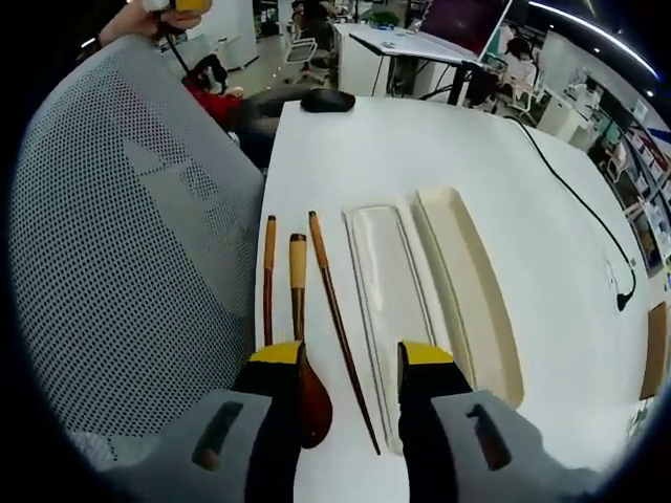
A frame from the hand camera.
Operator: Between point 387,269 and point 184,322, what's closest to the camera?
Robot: point 184,322
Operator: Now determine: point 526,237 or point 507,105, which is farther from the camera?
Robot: point 507,105
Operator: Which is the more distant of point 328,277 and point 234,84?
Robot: point 234,84
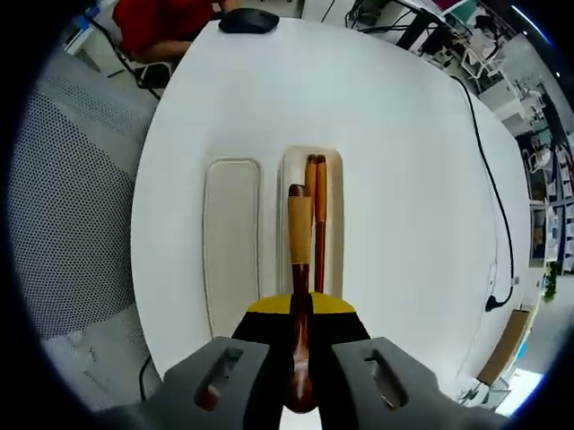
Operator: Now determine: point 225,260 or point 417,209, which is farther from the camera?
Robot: point 417,209
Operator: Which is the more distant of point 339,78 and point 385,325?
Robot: point 339,78
